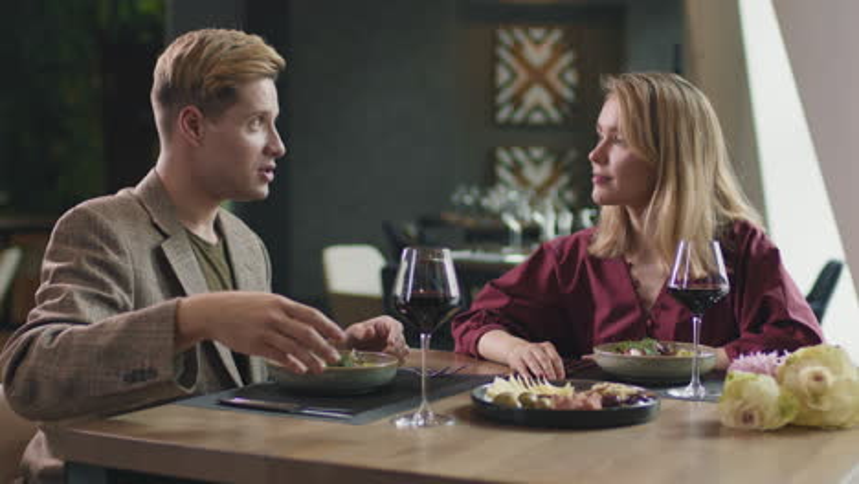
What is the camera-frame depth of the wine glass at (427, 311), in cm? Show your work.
Edges: (426, 247), (426, 427)
Actual size across the line of sight ~ 28.5 cm
Size in the image = 427 - 247 = 180 px
Focal length ~ 1210 px
Distance from the camera = focal length * actual size / size in the image = 1210 * 28.5 / 180 = 191.6 cm
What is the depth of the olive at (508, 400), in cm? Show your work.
Edges: (492, 401), (521, 404)
Actual size across the line of sight ~ 4.6 cm
Size in the image = sqrt((521 - 492)**2 + (404 - 401)**2) = 29 px
Distance from the camera = focal length * actual size / size in the image = 1210 * 4.6 / 29 = 191.9 cm
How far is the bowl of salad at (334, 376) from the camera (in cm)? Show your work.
Edges: (267, 371), (398, 371)
Actual size across the line of sight ~ 22.4 cm
Size in the image = 398 - 267 = 131 px
Distance from the camera = focal length * actual size / size in the image = 1210 * 22.4 / 131 = 206.9 cm
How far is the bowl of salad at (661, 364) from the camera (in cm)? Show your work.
Edges: (590, 356), (716, 365)
Actual size across the line of sight ~ 23.8 cm
Size in the image = sqrt((716 - 590)**2 + (365 - 356)**2) = 126 px
Distance from the camera = focal length * actual size / size in the image = 1210 * 23.8 / 126 = 228.6 cm
